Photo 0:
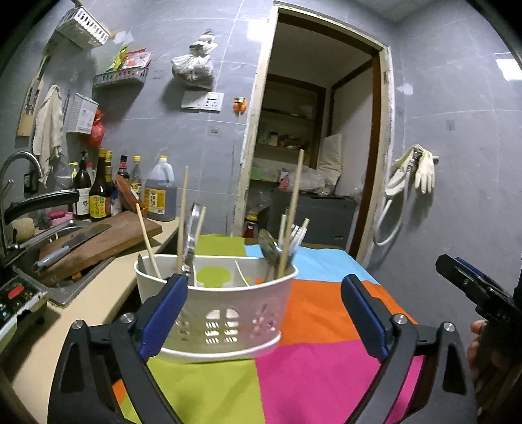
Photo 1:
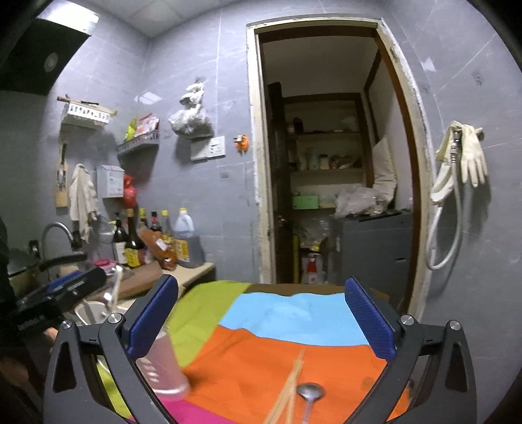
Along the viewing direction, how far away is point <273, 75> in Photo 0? 186.4 cm
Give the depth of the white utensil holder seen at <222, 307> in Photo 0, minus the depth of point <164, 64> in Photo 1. -67.5 cm
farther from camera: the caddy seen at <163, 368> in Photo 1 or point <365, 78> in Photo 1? point <365, 78> in Photo 1
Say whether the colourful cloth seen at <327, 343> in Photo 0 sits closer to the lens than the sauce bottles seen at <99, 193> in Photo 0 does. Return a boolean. true
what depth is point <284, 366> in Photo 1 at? 26.3 cm
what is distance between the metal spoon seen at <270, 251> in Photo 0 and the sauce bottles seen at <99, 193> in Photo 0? 67.0 cm
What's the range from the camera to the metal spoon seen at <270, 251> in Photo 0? 24.3 cm
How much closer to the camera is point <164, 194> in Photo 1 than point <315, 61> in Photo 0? 72.0 cm
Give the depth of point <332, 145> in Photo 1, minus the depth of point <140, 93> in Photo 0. 122.0 cm
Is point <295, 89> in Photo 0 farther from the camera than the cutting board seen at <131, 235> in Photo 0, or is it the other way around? point <295, 89> in Photo 0
